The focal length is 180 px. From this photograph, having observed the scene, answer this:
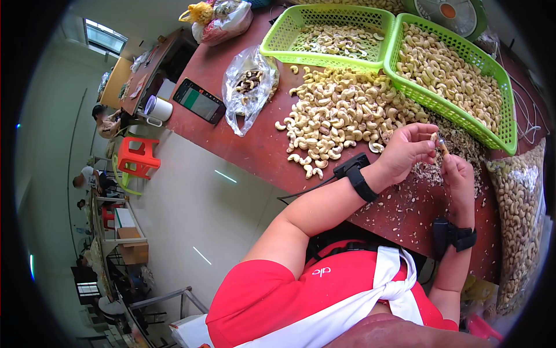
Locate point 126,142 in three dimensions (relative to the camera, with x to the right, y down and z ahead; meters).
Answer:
(-1.568, -0.315, 1.190)

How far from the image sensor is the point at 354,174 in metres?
0.268

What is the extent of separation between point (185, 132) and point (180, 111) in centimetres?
12.9

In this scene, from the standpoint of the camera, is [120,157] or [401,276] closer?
[401,276]

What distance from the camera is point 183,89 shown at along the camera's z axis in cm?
39.9

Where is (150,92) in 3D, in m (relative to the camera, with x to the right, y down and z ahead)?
(-1.458, -0.877, 1.340)

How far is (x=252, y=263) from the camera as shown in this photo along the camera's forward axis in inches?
8.08

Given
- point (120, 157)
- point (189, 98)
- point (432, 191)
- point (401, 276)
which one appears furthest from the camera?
point (120, 157)

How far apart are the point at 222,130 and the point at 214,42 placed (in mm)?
464

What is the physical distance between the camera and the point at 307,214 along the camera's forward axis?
0.985 feet

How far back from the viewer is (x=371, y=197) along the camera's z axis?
0.862 ft

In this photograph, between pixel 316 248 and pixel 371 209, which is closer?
pixel 371 209

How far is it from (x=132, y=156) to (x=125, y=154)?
8.7 centimetres

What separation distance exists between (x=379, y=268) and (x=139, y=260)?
220.8cm

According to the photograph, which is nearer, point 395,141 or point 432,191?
point 395,141

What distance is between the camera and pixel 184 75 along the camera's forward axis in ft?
2.143

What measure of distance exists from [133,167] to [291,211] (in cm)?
213.7

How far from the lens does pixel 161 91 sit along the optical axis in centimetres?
121.7

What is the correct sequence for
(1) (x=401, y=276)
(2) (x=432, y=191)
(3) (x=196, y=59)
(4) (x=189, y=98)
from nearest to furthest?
(1) (x=401, y=276) → (2) (x=432, y=191) → (4) (x=189, y=98) → (3) (x=196, y=59)

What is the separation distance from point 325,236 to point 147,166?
177.0 cm

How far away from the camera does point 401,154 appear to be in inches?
8.49

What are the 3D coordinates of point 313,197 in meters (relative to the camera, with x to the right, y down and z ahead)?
(0.046, 0.038, 0.301)

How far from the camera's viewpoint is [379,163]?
24.5 centimetres
